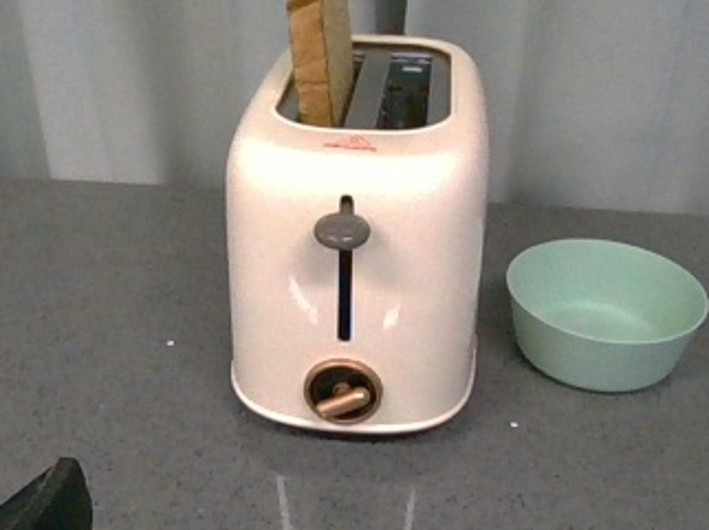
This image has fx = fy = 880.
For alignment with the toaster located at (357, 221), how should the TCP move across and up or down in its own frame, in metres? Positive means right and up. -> (-0.007, -0.087)
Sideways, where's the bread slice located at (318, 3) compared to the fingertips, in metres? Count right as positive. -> -0.025
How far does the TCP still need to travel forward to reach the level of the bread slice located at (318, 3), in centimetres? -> 36.5
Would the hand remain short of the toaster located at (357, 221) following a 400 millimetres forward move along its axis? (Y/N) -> N.
